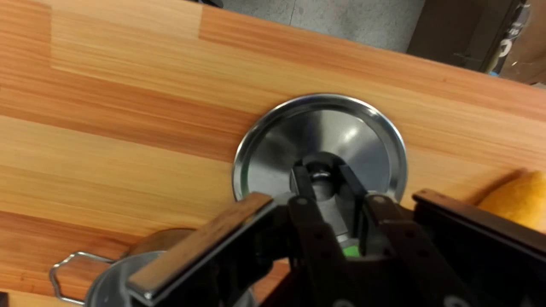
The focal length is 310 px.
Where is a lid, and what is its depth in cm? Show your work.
Location: (321, 123)
Edges: (239, 147), (404, 147)
Span in the image = 404 - 239 = 165 px
True span ~ 9.0 cm
Depth = focal length * true span / span in the image = 310 * 9.0 / 165 = 16.9 cm
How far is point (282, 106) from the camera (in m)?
0.16
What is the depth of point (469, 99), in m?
0.17
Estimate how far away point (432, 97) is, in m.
0.17
